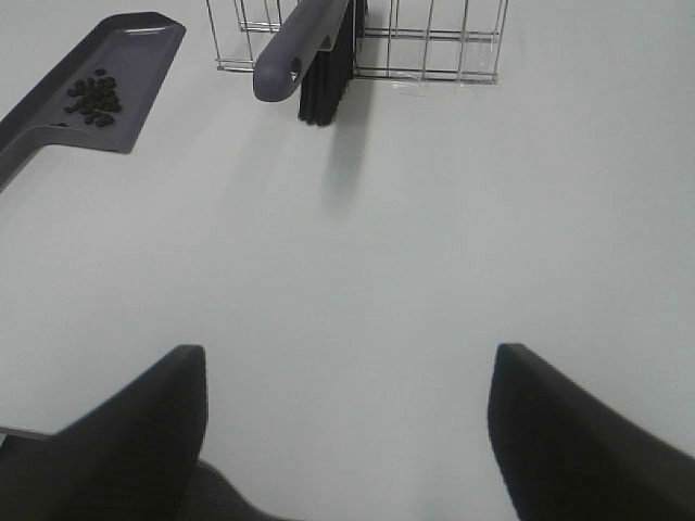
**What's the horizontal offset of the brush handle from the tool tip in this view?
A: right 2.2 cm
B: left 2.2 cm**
B

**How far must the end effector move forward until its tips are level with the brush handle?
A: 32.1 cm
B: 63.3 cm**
A

